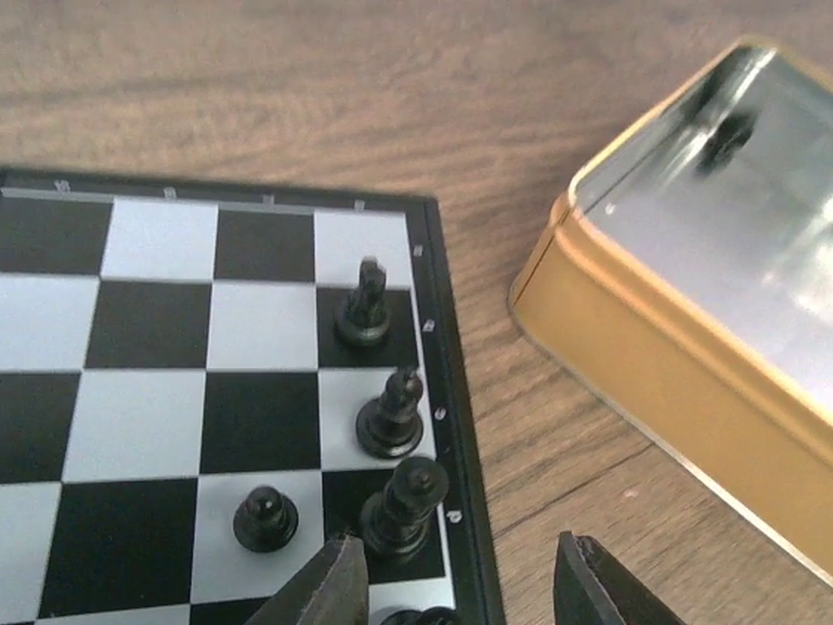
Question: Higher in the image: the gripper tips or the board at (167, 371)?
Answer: In the image, the board at (167, 371) appears higher than the gripper tips.

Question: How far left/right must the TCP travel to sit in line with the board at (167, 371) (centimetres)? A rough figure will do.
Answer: 8 cm to the left, approximately.

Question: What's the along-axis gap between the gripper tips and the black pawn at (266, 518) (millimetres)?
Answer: 35 mm more.

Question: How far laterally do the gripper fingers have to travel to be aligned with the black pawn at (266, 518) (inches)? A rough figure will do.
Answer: That's 2 in to the left.

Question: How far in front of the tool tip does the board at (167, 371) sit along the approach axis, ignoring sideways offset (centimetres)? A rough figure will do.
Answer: Roughly 8 cm.

